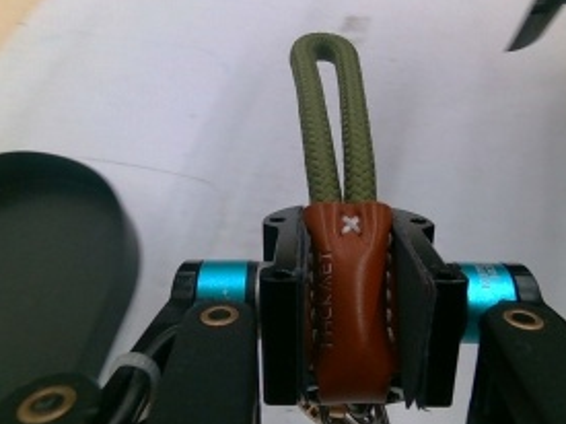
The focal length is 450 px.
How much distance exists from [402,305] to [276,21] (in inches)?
15.08

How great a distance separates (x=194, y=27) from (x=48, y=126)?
0.153 metres

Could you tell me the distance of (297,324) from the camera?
7.3 centimetres

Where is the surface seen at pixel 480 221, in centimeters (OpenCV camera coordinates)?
(13.2, 0.6, 29.3)

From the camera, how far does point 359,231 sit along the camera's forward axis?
8.2 cm

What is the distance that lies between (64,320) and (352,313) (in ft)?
0.772

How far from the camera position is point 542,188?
30.5 centimetres

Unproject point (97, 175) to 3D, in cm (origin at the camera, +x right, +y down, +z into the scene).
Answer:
(-11.6, -2.2, 28.7)

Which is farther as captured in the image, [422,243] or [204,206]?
[204,206]

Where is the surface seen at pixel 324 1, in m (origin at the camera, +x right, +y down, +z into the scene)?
(0.039, -0.198, 0.424)

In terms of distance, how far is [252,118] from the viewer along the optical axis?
0.349 metres

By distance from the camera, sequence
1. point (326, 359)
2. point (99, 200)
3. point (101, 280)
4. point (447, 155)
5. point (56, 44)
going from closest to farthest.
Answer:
point (326, 359) < point (101, 280) < point (99, 200) < point (447, 155) < point (56, 44)

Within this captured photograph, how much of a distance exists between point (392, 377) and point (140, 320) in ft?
0.695

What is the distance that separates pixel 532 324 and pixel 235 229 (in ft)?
0.793

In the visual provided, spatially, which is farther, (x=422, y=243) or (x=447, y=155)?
(x=447, y=155)

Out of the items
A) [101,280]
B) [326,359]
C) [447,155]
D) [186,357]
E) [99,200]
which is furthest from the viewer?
[447,155]

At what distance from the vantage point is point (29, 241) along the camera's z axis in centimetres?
29.0

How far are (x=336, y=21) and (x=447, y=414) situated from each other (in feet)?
1.098

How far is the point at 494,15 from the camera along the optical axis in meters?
0.406

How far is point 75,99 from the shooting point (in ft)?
1.201

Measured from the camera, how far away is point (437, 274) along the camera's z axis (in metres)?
0.069

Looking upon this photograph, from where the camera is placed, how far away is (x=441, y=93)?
1.169 feet
